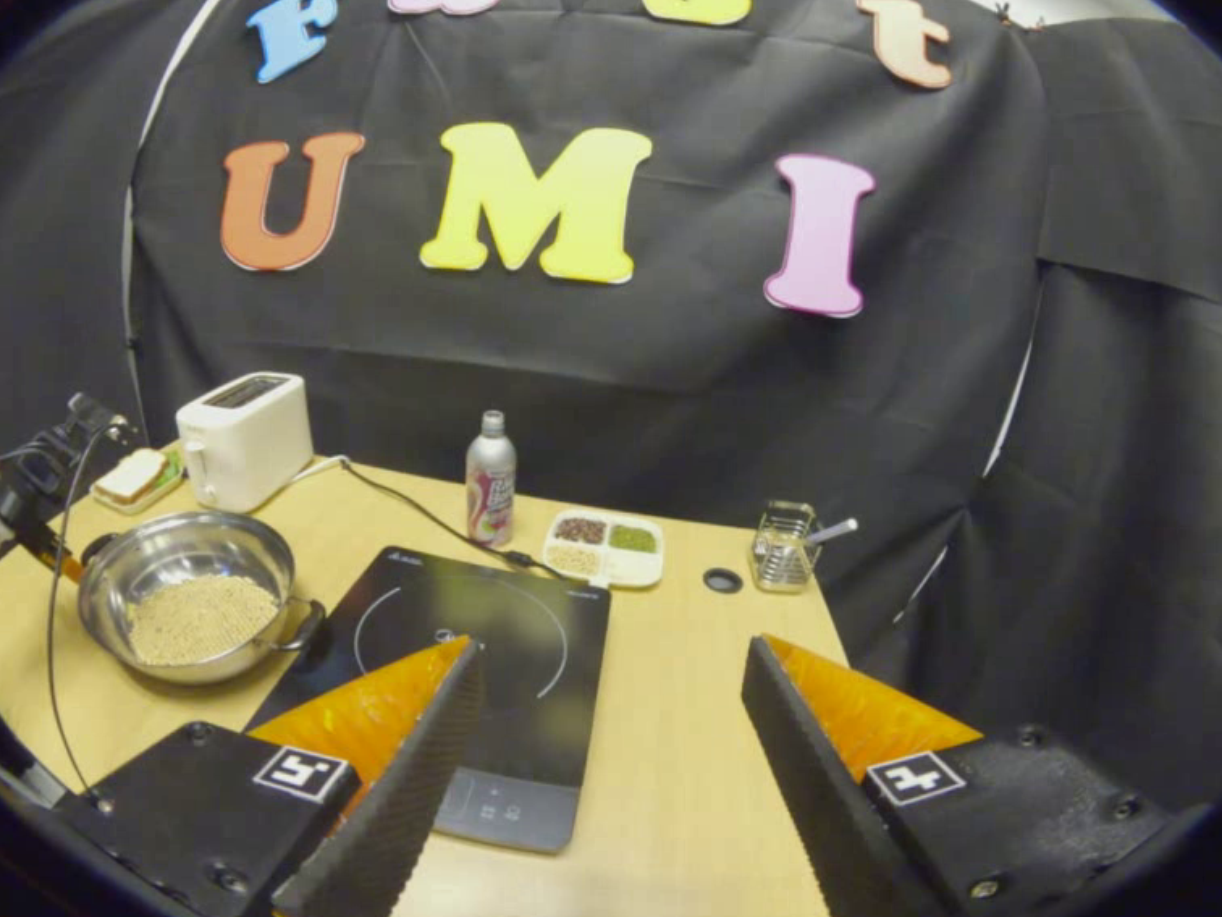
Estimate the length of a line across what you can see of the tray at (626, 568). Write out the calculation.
True size ≈ 16.3 cm
Edges: (546, 540), (662, 557)
Apparent size = √((662 − 546)² + (557 − 540)²) = 117 px
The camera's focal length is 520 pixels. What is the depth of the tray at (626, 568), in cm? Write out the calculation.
Depth = focal length × true size / apparent size = 520 × 16.3 / 117 = 72.4 cm
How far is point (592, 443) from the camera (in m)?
0.912
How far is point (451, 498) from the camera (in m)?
0.807
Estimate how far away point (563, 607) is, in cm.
53.3
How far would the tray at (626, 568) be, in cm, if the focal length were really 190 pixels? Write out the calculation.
Depth = focal length × true size / apparent size = 190 × 16.3 / 117 = 26.5 cm
